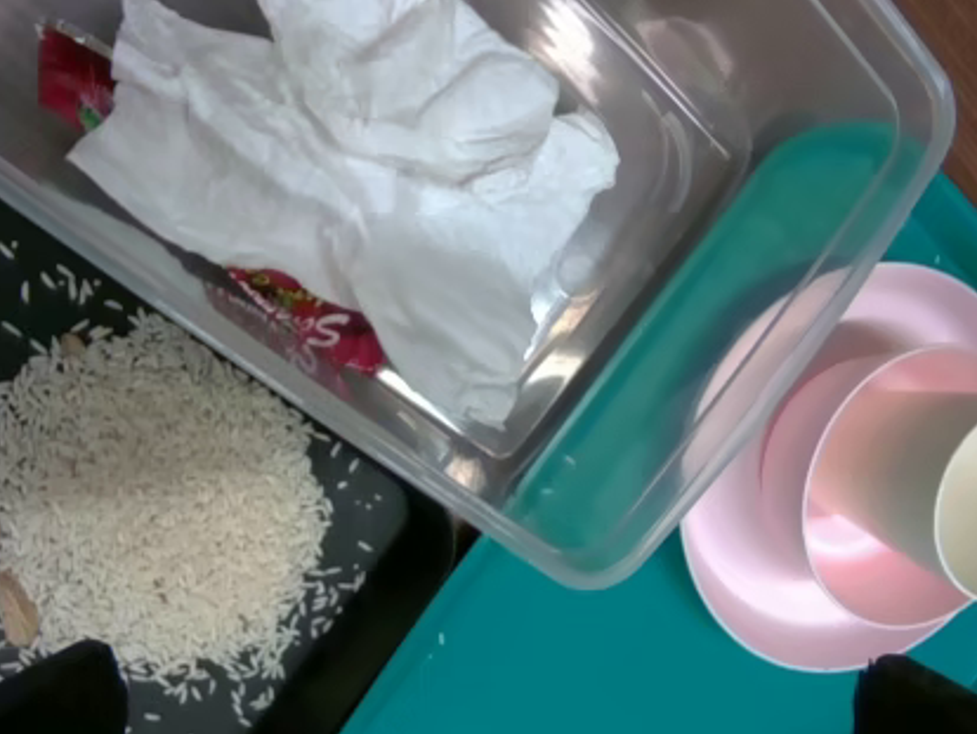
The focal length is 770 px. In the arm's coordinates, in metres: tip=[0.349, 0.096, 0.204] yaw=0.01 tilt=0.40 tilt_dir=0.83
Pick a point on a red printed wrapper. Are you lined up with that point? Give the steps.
Red printed wrapper: pixel (331, 331)
Spot straight below the gripper: (367, 462)
Offset right in the image ≈ -0.005 m
Offset up in the image ≈ 0.032 m
Image right, in the arm's axes = (cos(yaw), sin(yaw)) = (cos(0.01), sin(0.01)) = (1.000, 0.010)
Image up, in the arm's axes = (-sin(yaw), cos(yaw)) = (-0.010, 1.000)
Move = offset right × image right + offset up × image up = -0.005 × (1.000, 0.010) + 0.032 × (-0.010, 1.000) = (-0.005, 0.032) m
Target = tip + move = (0.349, 0.096) + (-0.005, 0.032) = (0.344, 0.128) m
Length of the move = √((-0.005)² + 0.032²) = 0.032 m
Lined up (within 0.02 m)? 0.032 ≥ 0.02, so no
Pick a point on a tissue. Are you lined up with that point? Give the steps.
Tissue: pixel (352, 154)
Spot straight below the gripper: (367, 462)
Offset right in the image ≈ 0.001 m
Offset up in the image ≈ 0.086 m
Image right, in the arm's axes = (cos(yaw), sin(yaw)) = (cos(0.01), sin(0.01)) = (1.000, 0.010)
Image up, in the arm's axes = (-sin(yaw), cos(yaw)) = (-0.010, 1.000)
Move = offset right × image right + offset up × image up = 0.001 × (1.000, 0.010) + 0.086 × (-0.010, 1.000) = (0.000, 0.086) m
Target = tip + move = (0.349, 0.096) + (0.000, 0.086) = (0.349, 0.182) m
Length of the move = √(0.000² + 0.086²) = 0.086 m
Lined up (within 0.02 m)? 0.086 ≥ 0.02, so no
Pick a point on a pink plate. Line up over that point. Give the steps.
Pink plate: pixel (919, 307)
Spot straight below the gripper: (367, 462)
Offset right in the image ≈ 0.252 m
Offset up in the image ≈ 0.040 m
Image right, in the arm's axes = (cos(yaw), sin(yaw)) = (cos(0.01), sin(0.01)) = (1.000, 0.010)
Image up, in the arm's axes = (-sin(yaw), cos(yaw)) = (-0.010, 1.000)
Move = offset right × image right + offset up × image up = 0.252 × (1.000, 0.010) + 0.040 × (-0.010, 1.000) = (0.252, 0.043) m
Target = tip + move = (0.349, 0.096) + (0.252, 0.043) = (0.601, 0.139) m
Length of the move = √(0.252² + 0.043²) = 0.256 m
Lined up to begin with (within 0.02 m)? 0.256 ≥ 0.02, so no
